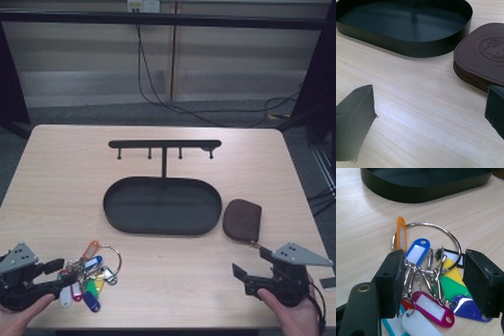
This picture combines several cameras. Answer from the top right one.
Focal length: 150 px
(1) Depth estimate for the tray wall at (408, 45), please. No need to be exact.
Solution: 22 cm
(2) How far back from the lens is the pouch at (500, 52)? No need to be exact.
Solution: 18 cm
(3) Identify the one closer to the camera: pixel (462, 134) or pixel (400, 100).
Solution: pixel (462, 134)
(4) Can you tell how far pixel (435, 124) is from the camera? No need to be exact.
Solution: 16 cm
